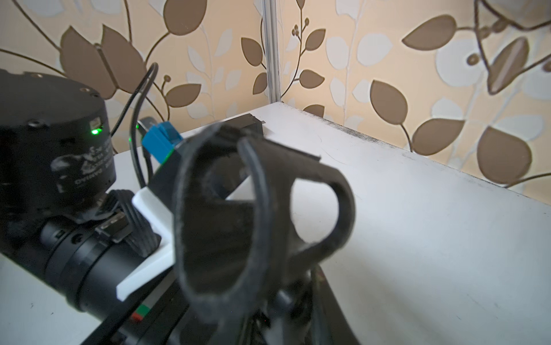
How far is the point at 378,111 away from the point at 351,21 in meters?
0.203

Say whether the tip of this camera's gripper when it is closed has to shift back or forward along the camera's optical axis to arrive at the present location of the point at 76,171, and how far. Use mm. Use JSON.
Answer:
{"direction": "forward", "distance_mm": 20}

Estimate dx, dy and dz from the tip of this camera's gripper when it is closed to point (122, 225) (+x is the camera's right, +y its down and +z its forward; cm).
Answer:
(-10.5, -1.6, 3.1)

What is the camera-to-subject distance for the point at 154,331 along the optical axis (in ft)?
0.311

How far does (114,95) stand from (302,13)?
21.32 inches

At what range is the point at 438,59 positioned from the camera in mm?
354

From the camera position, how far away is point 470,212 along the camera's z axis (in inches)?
11.66

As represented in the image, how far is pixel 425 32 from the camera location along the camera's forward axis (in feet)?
1.164

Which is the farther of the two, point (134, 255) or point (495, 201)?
point (495, 201)

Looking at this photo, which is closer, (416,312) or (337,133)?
(416,312)

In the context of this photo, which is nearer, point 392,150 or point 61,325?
point 61,325

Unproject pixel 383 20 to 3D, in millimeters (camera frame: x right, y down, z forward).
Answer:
(215, -287, 398)

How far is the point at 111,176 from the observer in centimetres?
13.6

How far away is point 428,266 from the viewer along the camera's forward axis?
23.6 centimetres

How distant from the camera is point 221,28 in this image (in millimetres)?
572

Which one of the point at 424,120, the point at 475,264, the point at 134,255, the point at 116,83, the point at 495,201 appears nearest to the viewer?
the point at 134,255

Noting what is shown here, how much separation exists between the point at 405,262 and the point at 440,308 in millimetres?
49

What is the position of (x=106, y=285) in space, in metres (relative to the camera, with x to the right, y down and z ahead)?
(-0.101, 0.063, 0.111)

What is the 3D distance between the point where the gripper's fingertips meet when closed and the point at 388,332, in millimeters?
173

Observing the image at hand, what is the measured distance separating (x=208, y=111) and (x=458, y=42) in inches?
24.95

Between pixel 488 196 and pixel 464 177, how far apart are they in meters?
0.047

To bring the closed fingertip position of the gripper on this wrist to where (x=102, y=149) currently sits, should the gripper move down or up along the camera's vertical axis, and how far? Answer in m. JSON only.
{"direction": "up", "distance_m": 0.062}

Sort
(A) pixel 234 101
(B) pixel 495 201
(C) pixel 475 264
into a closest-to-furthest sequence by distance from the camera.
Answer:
1. (C) pixel 475 264
2. (B) pixel 495 201
3. (A) pixel 234 101

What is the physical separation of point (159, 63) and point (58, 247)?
1.781ft

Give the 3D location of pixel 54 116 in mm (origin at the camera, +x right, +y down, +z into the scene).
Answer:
(-118, -26, 101)

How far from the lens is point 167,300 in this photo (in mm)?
105

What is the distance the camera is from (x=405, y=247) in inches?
10.11
